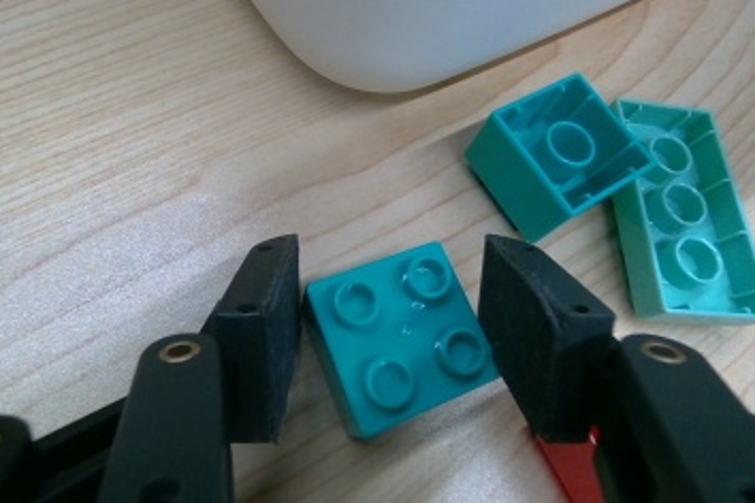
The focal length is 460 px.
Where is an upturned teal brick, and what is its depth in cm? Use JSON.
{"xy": [557, 152], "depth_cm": 12.1}
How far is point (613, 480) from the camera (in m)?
0.063
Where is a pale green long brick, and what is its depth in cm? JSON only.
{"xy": [692, 209], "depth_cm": 12.8}
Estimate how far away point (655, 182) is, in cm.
13.2
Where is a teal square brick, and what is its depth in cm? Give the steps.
Position in the image: (399, 335)
Endpoints: (371, 260), (424, 409)
Size in the image = √((424 − 371)² + (409 − 260)²) = 158 px
True size ≈ 3.5 cm
Depth = focal length × true size ÷ size in the image = 460 × 3.5 ÷ 158 = 10.2 cm
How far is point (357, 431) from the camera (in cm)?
9.7
